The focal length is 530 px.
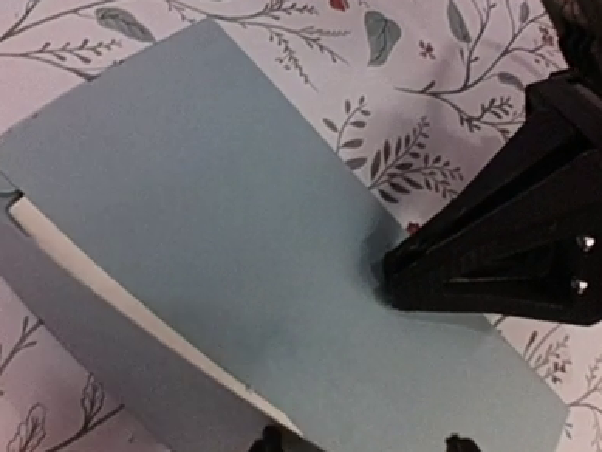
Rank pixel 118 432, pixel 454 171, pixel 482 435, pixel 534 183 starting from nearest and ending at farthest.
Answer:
pixel 118 432
pixel 534 183
pixel 482 435
pixel 454 171

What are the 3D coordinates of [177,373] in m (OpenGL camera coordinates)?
(-0.034, -0.039, -0.136)

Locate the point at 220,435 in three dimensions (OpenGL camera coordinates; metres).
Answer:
(-0.023, -0.057, -0.136)

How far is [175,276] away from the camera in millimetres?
145

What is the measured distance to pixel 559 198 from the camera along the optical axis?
0.141 meters

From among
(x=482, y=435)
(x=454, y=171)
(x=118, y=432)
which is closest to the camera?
(x=118, y=432)

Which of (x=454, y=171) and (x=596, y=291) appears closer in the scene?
(x=596, y=291)

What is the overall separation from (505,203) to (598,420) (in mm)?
141

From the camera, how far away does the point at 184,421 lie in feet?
0.438

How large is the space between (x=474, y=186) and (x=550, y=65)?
17.5cm

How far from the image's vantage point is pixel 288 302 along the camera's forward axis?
0.159 m

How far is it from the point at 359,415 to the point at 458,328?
0.054 meters

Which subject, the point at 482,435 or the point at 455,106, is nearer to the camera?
the point at 482,435

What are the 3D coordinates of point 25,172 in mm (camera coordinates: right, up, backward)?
(-77, 14, -134)

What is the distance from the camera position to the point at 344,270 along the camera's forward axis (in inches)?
6.75

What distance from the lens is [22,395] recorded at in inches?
4.67

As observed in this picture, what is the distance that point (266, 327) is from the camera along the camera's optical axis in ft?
0.502

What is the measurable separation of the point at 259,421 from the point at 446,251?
0.075 metres

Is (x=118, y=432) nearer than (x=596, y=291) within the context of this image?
Yes

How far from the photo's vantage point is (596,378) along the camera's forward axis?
0.723 feet

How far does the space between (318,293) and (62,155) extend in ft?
0.286

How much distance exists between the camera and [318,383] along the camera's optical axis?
15.5 centimetres

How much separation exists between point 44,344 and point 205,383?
4.4cm
